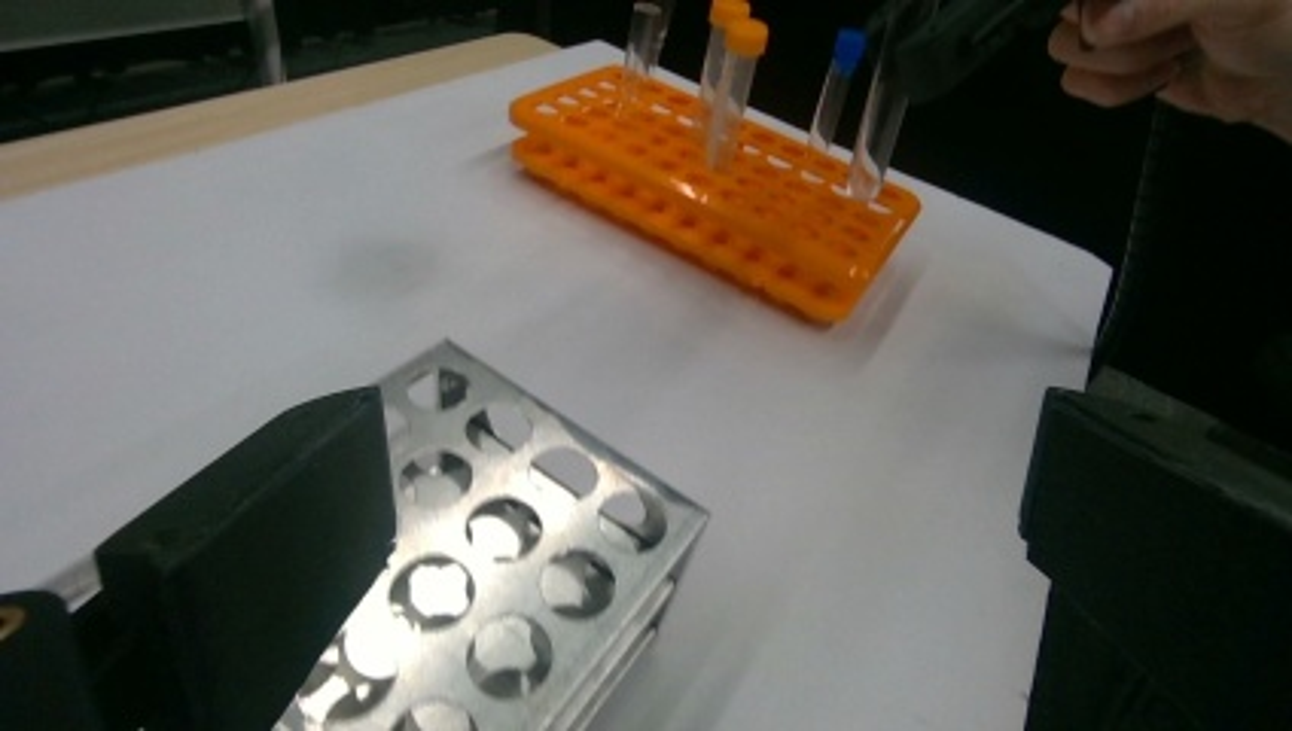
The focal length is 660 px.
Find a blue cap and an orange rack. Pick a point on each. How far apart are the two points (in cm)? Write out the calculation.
Blue cap: at (848, 41), depth ≈ 35.8 cm
Orange rack: at (766, 220), depth ≈ 36.1 cm
Difference in the image plane ≈ 10.8 cm
Depth difference = 36.1 - 35.8 = 0.3 cm
Total distance = √(difference in the image plane² + depth difference²) = √(10.8² + 0.3²) = 10.8 cm
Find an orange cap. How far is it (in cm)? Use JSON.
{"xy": [748, 31], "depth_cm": 32.8}
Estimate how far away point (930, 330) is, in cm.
39.6
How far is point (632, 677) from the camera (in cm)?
21.8
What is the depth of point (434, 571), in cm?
15.4
